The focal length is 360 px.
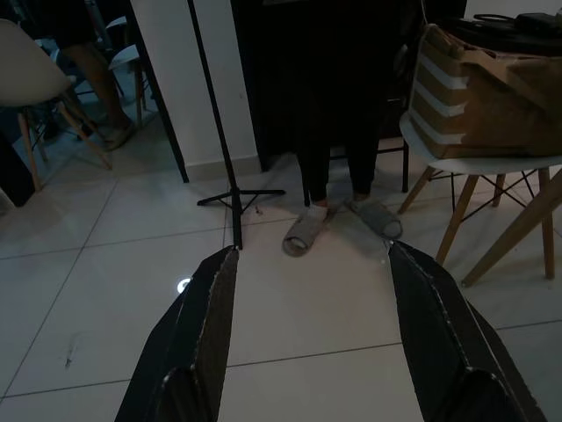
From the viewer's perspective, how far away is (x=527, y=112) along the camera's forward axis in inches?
29.64

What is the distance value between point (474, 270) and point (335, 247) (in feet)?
1.394

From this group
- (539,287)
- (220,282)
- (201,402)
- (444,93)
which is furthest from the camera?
(539,287)

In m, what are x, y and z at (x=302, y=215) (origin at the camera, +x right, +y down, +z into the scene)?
(0.059, 0.022, 1.294)

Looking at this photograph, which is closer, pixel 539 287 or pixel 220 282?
pixel 220 282

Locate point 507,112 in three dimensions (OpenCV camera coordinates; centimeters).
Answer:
(46.4, -20.2, 75.0)

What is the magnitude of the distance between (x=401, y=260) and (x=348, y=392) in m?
0.859

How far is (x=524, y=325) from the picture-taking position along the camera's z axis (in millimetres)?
939

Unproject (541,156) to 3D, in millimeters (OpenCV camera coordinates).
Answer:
(579, -122, 814)

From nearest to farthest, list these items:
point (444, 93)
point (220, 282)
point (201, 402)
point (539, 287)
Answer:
point (201, 402)
point (220, 282)
point (444, 93)
point (539, 287)

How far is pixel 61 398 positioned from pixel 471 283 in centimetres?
116.7

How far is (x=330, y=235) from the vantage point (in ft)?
4.211

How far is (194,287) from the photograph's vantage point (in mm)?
87

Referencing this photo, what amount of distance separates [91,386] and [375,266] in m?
0.871

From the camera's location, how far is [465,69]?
0.718 meters

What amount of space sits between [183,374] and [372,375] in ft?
3.013

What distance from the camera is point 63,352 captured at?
1033 mm

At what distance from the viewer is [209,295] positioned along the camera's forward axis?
0.265 ft

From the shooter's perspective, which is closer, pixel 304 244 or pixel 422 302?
pixel 422 302

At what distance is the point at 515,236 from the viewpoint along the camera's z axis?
88.7 cm

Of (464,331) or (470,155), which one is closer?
(464,331)

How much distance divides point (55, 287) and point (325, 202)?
98.7 centimetres

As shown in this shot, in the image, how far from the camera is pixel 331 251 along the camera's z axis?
1216 millimetres
